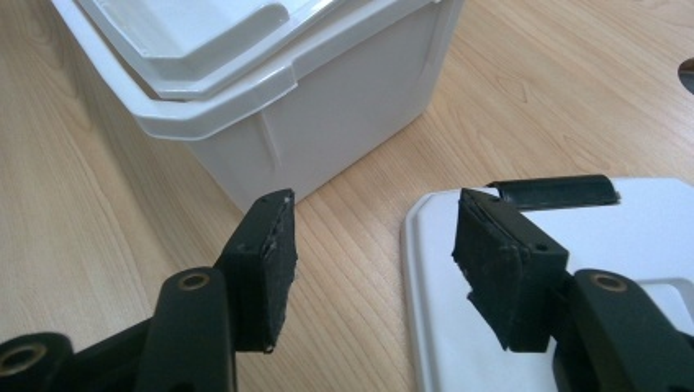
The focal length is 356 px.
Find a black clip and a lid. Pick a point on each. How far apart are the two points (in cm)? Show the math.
Black clip: at (559, 191), depth ~ 21.0 cm
Lid: at (623, 220), depth ~ 20.2 cm
Offset across the image ~ 3.6 cm
Depth offset = 21.0 - 20.2 = 0.8 cm
Straight-line distance = sqrt(offset across the image**2 + depth offset**2) = sqrt(3.6**2 + 0.8**2) = 3.7 cm
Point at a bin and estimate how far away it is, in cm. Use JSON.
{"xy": [328, 107], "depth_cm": 16.8}
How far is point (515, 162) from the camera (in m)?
0.252
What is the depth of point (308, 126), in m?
0.171
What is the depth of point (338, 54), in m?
0.138
